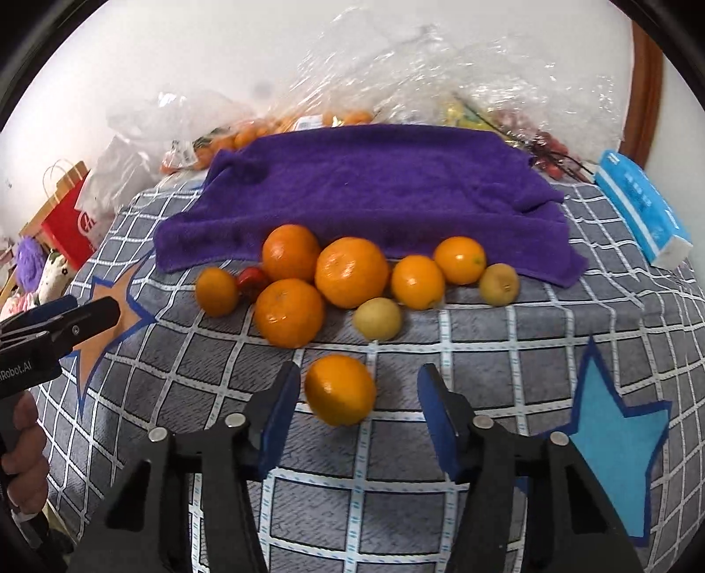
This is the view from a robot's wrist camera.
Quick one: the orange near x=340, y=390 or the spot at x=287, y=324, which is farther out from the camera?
It would be the spot at x=287, y=324.

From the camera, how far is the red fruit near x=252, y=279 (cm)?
I'd estimate 17.1 cm.

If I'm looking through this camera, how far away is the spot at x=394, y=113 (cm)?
31.2 cm from the camera.

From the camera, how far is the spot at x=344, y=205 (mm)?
Roughly 237 mm from the viewpoint.

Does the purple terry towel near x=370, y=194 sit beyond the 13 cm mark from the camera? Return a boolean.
True

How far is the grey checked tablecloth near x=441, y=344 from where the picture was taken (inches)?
About 5.8 in from the camera.

